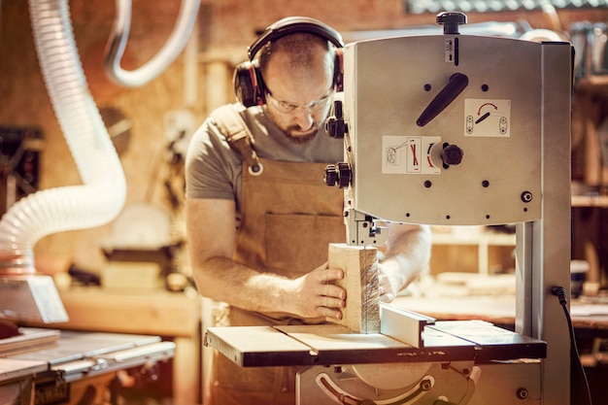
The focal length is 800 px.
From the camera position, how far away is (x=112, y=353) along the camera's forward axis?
105 inches

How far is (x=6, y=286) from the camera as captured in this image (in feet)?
8.76

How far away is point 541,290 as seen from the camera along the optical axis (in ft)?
5.77

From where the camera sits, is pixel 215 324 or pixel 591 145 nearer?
pixel 215 324

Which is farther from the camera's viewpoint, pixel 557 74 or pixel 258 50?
pixel 258 50

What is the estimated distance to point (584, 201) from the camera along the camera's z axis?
4.20m

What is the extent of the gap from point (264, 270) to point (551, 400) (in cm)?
95

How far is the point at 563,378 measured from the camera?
5.68ft

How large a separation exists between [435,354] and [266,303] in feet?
2.00

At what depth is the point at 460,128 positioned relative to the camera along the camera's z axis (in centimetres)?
171

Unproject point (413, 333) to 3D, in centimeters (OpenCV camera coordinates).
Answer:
(22, 26, 158)

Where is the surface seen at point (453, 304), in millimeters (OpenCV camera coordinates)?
(638, 436, 3439)

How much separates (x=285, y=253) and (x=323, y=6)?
109 inches

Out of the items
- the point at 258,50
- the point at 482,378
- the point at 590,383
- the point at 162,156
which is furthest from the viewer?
the point at 162,156

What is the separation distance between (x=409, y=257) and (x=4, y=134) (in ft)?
11.5

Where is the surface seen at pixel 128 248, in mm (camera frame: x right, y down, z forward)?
(-985, 257, 4520)

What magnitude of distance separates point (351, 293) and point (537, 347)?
0.40 meters

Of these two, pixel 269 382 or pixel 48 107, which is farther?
pixel 48 107

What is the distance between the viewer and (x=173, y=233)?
4.82 metres

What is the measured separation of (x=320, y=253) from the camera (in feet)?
7.80

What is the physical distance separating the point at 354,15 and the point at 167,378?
7.89ft

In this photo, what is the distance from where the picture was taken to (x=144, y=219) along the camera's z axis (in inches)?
194

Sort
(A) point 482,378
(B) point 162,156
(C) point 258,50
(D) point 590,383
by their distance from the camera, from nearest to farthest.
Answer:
(A) point 482,378, (C) point 258,50, (D) point 590,383, (B) point 162,156
